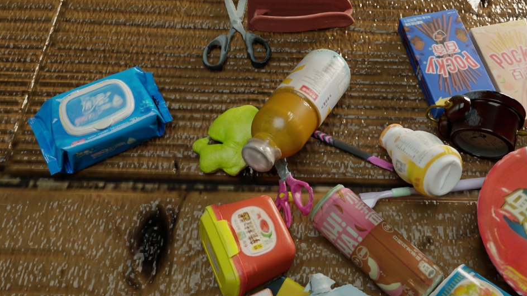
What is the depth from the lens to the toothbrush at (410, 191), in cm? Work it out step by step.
Opposite edges: (363, 201), (483, 182)
Actual size across the view ≈ 14.3 cm
Size in the image = √((483 - 363)² + (201 - 182)²) = 121 px
Focal length ≈ 510 px
Distance = focal length × actual size / size in the image = 510 × 14.3 / 121 = 60.3 cm
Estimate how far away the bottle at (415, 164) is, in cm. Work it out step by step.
Opposite edges: (381, 133), (456, 184)
Actual size across the view ≈ 10.5 cm
Size in the image = √((456 - 381)² + (184 - 133)²) = 91 px
Distance = focal length × actual size / size in the image = 510 × 10.5 / 91 = 58.8 cm
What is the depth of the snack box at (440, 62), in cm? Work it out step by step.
Opposite edges: (400, 18), (494, 89)
Actual size across the view ≈ 16.0 cm
Size in the image = √((494 - 400)² + (89 - 18)²) = 118 px
Distance = focal length × actual size / size in the image = 510 × 16.0 / 118 = 69.2 cm
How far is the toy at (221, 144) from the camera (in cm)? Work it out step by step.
Opposite edges: (232, 107), (232, 175)
Actual size across the view ≈ 8.4 cm
Size in the image = 175 - 107 = 68 px
Distance = focal length × actual size / size in the image = 510 × 8.4 / 68 = 63.0 cm
